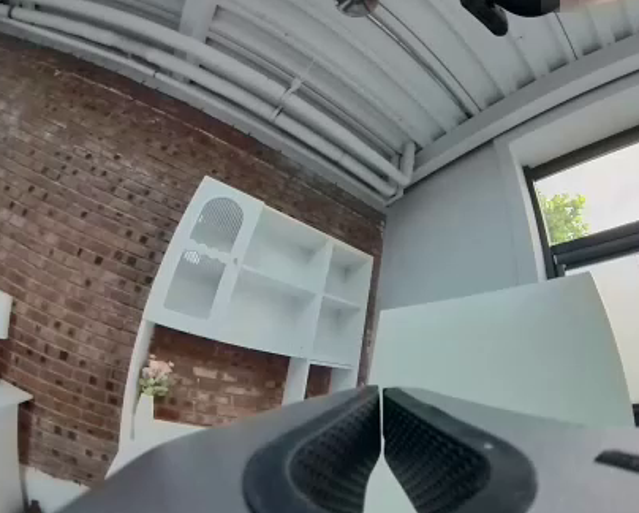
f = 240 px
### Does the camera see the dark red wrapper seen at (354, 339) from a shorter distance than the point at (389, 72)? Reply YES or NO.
This photo doesn't show any dark red wrapper.

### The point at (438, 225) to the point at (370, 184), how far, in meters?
0.585 m

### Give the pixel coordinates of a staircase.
I can't find the staircase in this picture.

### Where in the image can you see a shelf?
(264, 276)

